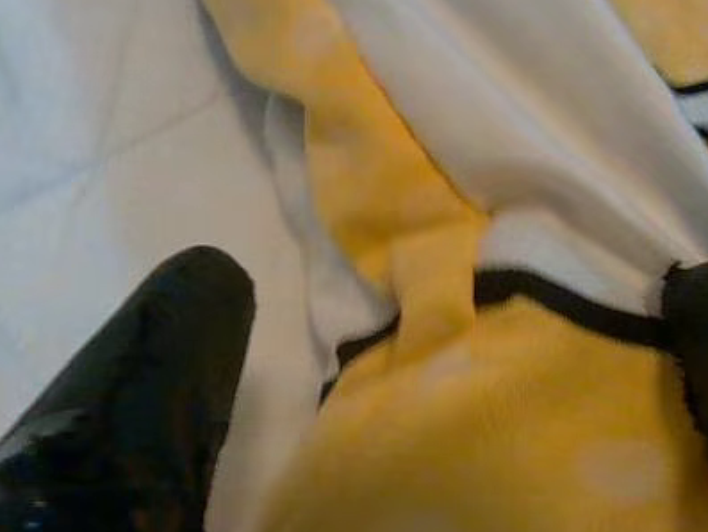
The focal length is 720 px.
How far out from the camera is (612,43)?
11.2cm

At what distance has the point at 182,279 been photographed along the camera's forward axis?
0.311 ft

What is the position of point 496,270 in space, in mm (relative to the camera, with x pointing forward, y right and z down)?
(108, 22, 1)

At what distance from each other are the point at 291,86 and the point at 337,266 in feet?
0.116

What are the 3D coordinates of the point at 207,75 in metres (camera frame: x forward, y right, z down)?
(0.174, -0.035, -0.045)

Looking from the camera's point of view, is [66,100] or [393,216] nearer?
[393,216]

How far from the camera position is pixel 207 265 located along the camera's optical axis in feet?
0.334

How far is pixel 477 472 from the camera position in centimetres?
9.3

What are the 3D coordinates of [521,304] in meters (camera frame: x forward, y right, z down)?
(0.104, 0.024, 0.006)

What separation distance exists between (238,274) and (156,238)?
0.052 m

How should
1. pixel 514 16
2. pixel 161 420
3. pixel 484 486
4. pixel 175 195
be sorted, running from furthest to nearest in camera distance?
pixel 175 195 → pixel 514 16 → pixel 484 486 → pixel 161 420

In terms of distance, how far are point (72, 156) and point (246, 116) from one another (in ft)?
0.129

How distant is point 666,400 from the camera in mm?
98

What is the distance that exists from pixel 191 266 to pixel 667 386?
68 mm

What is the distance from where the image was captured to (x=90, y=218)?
0.492 feet

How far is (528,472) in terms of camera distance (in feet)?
0.305

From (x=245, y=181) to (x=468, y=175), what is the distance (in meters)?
0.064

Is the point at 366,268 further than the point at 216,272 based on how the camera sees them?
Yes

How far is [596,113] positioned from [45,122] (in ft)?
0.371

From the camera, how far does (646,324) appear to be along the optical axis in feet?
0.339

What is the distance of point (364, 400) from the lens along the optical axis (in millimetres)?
103

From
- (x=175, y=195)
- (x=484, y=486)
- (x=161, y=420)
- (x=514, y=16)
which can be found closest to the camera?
(x=161, y=420)

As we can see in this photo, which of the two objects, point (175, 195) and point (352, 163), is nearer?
point (352, 163)
